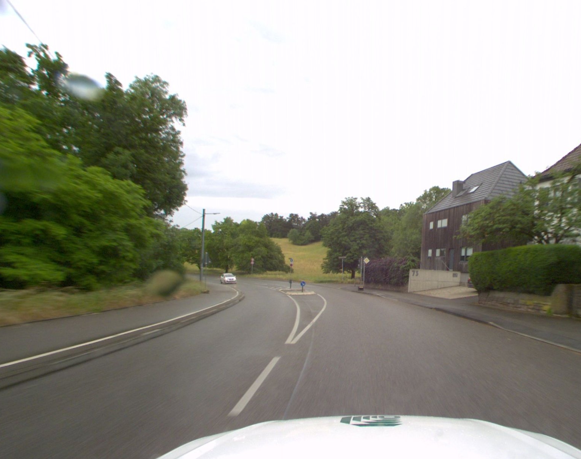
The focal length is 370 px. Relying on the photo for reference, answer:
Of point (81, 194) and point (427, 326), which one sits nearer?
point (427, 326)

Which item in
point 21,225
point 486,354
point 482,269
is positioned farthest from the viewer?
point 482,269

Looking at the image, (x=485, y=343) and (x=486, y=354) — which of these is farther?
(x=485, y=343)

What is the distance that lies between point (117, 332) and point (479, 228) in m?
13.2

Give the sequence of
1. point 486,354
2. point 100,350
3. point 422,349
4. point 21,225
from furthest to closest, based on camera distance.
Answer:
point 21,225
point 100,350
point 422,349
point 486,354

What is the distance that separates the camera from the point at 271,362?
21.9 ft

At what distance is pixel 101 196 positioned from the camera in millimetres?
15332

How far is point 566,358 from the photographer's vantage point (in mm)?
5649

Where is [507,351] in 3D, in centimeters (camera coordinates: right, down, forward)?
(437, 240, 648)

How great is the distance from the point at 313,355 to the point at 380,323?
521 cm

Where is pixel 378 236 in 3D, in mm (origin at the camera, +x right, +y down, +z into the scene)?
(13683, 1028, 54869)

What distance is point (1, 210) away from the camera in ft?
32.7

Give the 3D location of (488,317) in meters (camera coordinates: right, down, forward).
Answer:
(6.74, 2.92, 11.19)

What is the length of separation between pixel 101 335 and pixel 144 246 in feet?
30.2

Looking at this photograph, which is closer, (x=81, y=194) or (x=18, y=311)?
(x=18, y=311)

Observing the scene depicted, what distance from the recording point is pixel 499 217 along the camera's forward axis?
43.5 feet

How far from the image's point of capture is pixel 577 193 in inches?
593

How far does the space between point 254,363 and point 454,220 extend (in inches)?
1179

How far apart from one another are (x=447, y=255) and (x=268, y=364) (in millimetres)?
29918

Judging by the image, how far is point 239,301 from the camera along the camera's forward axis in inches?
913

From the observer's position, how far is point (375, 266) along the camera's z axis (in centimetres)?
3418

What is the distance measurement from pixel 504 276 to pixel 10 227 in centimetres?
1768

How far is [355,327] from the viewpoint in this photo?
36.4ft
